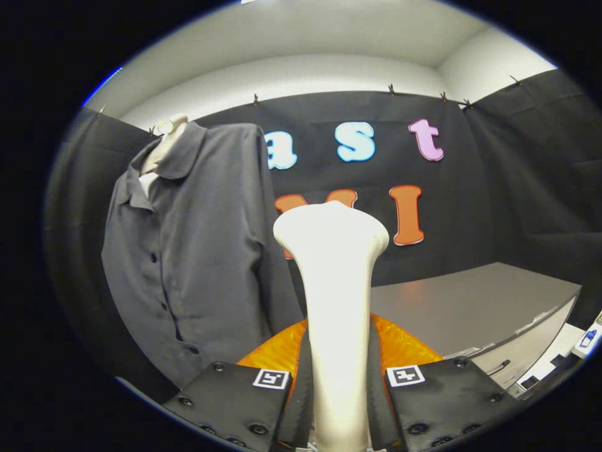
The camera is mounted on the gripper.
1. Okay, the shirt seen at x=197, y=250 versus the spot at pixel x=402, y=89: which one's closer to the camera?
The shirt seen at x=197, y=250 is the nearer one.
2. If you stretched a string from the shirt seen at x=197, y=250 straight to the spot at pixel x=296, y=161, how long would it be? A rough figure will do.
That's roughly 31 in.
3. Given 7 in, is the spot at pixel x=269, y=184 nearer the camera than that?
No.
